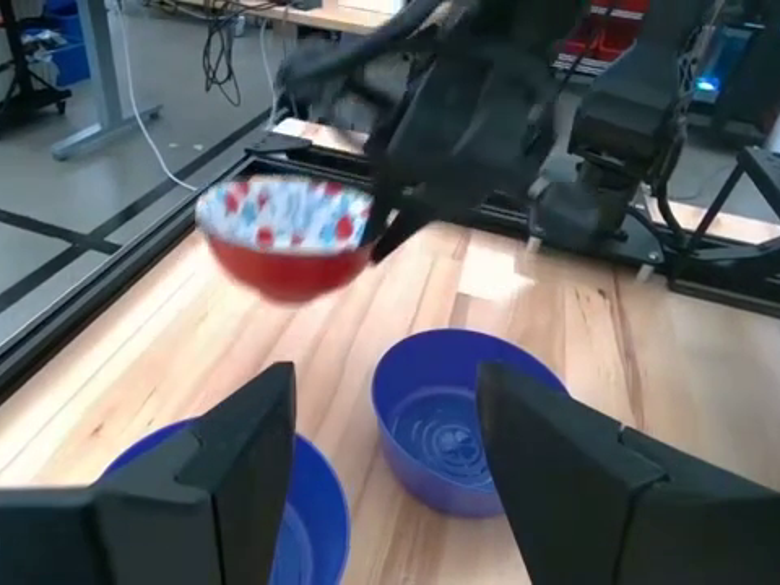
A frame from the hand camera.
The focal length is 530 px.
To face the blue bowl located at (423, 392) head-on, the hand should translate 1.7 inches right and 5.0 inches down.
The forward distance from the fingertips along the gripper's axis to the blue bowl located at (423, 392) is 8.5 inches.
